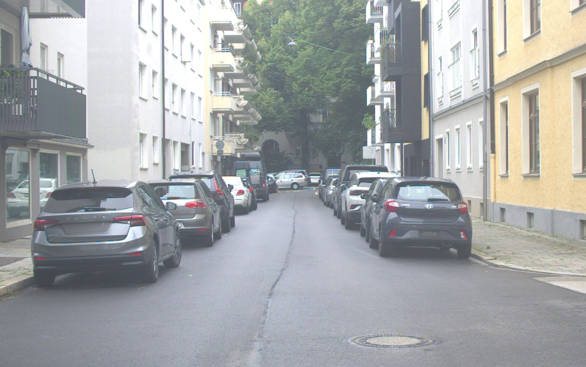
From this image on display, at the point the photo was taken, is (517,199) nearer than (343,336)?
No

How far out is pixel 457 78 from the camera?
38667mm

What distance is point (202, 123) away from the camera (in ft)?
196

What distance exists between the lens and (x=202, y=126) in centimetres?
5972

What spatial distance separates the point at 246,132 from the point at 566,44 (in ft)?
185

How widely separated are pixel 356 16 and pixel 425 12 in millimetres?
29503

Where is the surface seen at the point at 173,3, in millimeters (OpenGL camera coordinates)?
(-5570, 8314, -50081)

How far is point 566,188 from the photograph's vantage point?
77.0 feet

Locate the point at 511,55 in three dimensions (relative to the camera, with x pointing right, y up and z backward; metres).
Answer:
(5.98, 3.47, -29.36)

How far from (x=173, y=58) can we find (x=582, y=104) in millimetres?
29710

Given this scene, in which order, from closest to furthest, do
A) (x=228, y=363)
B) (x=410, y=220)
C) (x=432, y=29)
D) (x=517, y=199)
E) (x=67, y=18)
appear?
(x=228, y=363) < (x=410, y=220) < (x=67, y=18) < (x=517, y=199) < (x=432, y=29)

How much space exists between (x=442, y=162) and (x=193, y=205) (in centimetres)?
2251

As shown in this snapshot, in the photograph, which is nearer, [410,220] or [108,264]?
[108,264]

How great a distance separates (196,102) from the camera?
57.8m

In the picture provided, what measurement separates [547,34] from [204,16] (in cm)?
3955

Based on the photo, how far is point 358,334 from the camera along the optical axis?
971cm

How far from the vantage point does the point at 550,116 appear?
24.4 m

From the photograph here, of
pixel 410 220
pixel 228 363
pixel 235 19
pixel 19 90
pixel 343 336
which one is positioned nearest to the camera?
pixel 228 363

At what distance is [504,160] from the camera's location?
30.5m

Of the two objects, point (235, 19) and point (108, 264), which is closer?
point (108, 264)

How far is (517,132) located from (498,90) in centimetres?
209

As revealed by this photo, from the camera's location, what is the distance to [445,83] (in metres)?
42.9

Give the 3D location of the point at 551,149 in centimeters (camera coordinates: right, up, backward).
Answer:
(589, 78, -2450)
